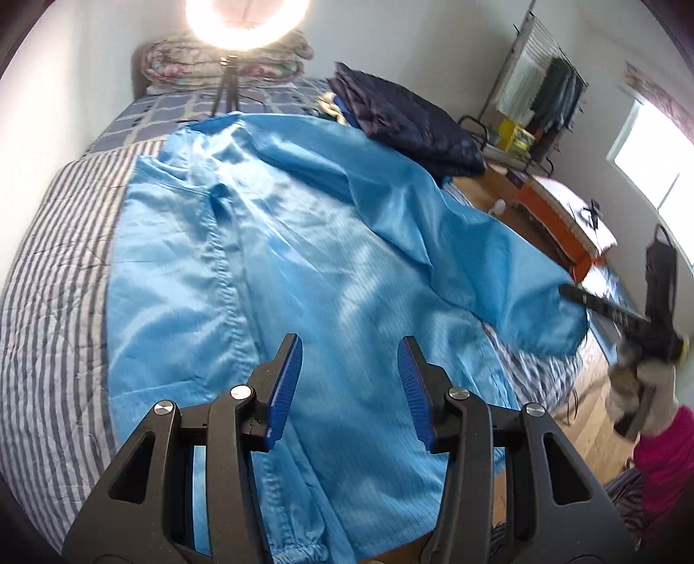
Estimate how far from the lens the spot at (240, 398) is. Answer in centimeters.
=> 7.2 cm
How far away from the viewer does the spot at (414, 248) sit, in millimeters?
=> 375 mm
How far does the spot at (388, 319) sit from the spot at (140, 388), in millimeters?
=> 269 mm
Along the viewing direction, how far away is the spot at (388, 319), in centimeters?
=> 30.4 cm
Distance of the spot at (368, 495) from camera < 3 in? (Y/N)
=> N
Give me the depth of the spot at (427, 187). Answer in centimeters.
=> 40.2 cm
